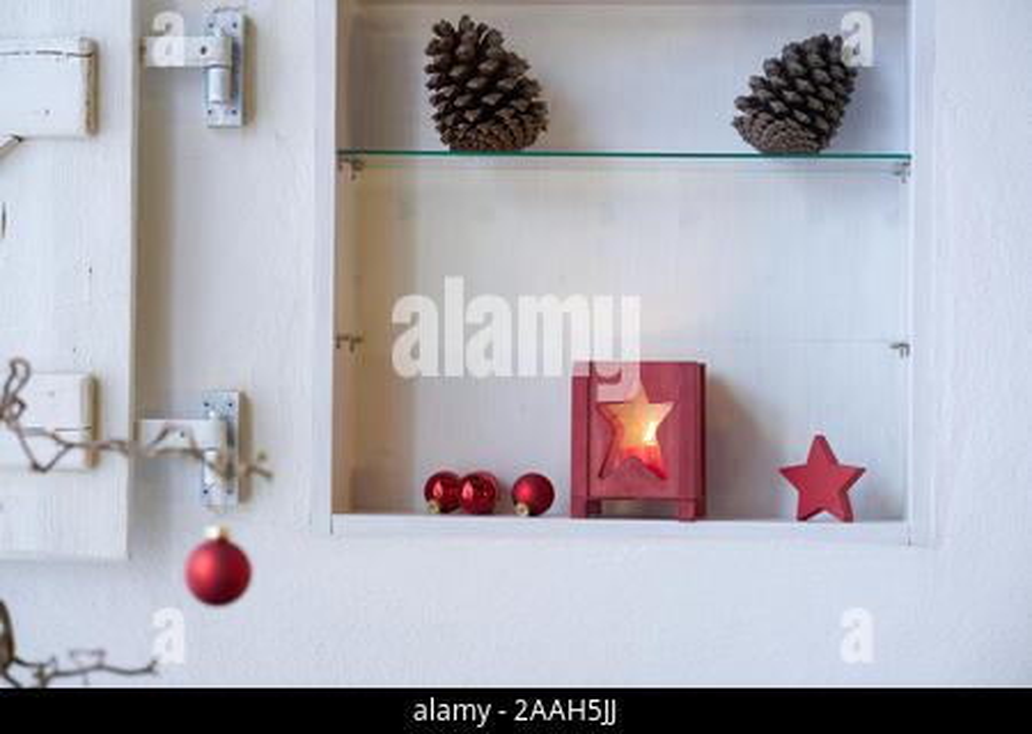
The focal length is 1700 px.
### what depth is the glass shelf at
Use feet. Round it. Leave out the unit.
4

### Which object lies further away from the lens, the red bauble at [219, 569] or the star cutout in lantern at [636, 432]?
star cutout in lantern

### depth of the red lantern at [640, 436]
Use feet. Round it. Leave out the unit.
4

### How far into the scene is the pine cone at [482, 90], counting from the camera? Use feet. Round it. Leave out the unit.
4

